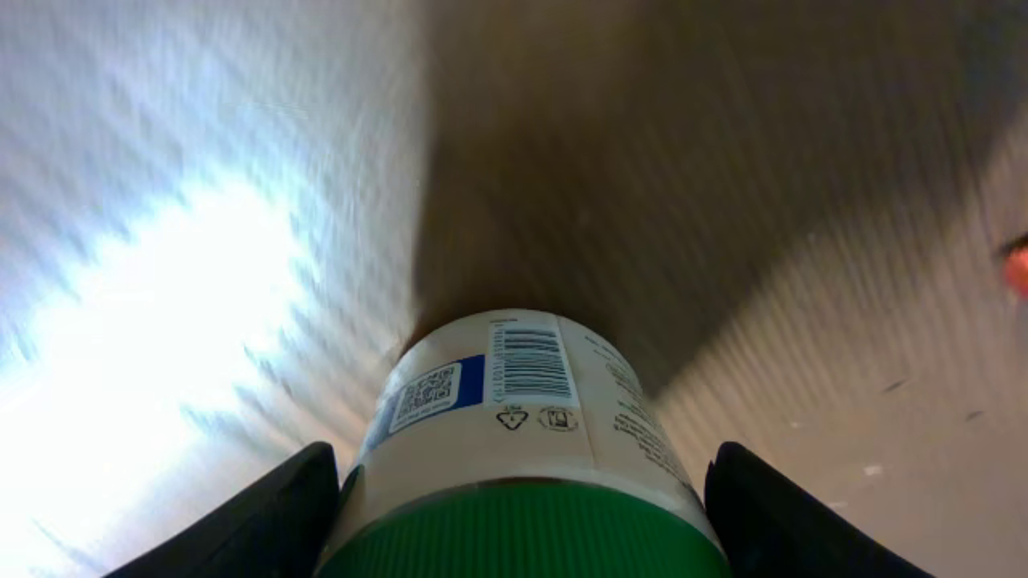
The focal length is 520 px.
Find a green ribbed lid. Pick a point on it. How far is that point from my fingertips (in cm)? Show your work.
Where the fingertips would meet: at (512, 474), depth ≈ 9.5 cm
Green ribbed lid: at (543, 530), depth ≈ 5.9 cm
Forward = object depth − fingertip depth = 5.9 − 9.5 = -3.6 cm
Right of the fingertips ≈ 0.4 cm
Down from the fingertips ≈ -0.6 cm
Total distance = √(forward² + right² + down²) = √((-3.6)² + 0.4² + (-0.6)²) = 3.7 cm
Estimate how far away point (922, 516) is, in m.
0.200
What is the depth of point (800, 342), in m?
0.143
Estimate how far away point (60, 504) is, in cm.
13.5
